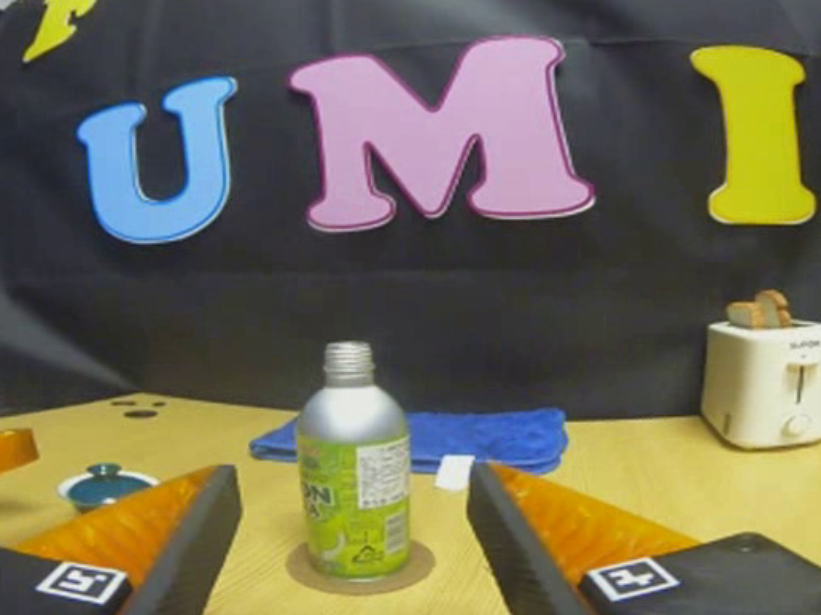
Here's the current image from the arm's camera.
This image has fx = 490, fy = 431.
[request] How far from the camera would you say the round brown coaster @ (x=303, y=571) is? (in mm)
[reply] 286 millimeters
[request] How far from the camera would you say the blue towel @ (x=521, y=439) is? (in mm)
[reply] 494 millimeters
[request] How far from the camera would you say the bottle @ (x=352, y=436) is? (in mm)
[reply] 254 millimeters
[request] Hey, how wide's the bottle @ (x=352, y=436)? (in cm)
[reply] 6.2 centimeters
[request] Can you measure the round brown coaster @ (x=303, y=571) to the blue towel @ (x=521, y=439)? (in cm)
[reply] 30.8 centimeters
